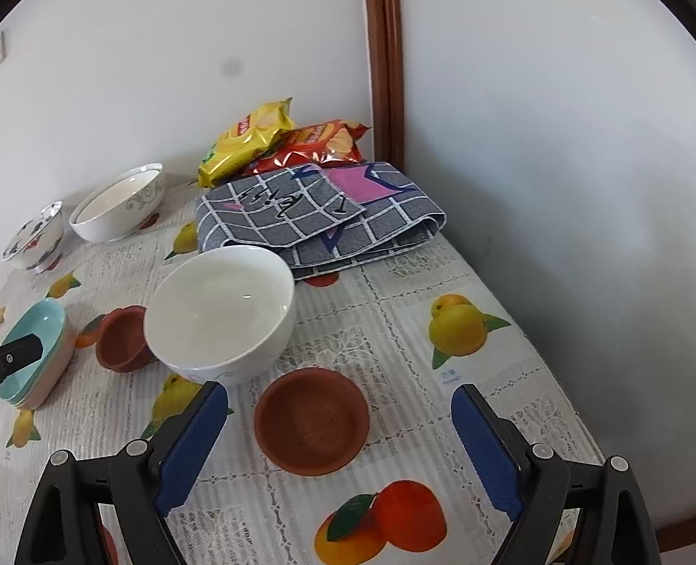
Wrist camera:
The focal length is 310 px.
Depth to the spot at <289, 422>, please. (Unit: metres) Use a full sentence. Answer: In camera coordinates, the spot at <289, 422> has a depth of 0.179 m.
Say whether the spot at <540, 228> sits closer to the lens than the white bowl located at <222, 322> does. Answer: No.
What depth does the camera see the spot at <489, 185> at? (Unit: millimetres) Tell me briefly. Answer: The spot at <489, 185> is at a depth of 400 mm.
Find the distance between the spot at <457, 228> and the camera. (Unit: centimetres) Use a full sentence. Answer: The distance from the camera to the spot at <457, 228> is 51.1 cm.
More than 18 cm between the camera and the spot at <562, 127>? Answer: Yes.
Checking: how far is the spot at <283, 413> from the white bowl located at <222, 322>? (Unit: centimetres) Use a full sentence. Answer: Measured point to point, the spot at <283, 413> and the white bowl located at <222, 322> are 11.1 cm apart.
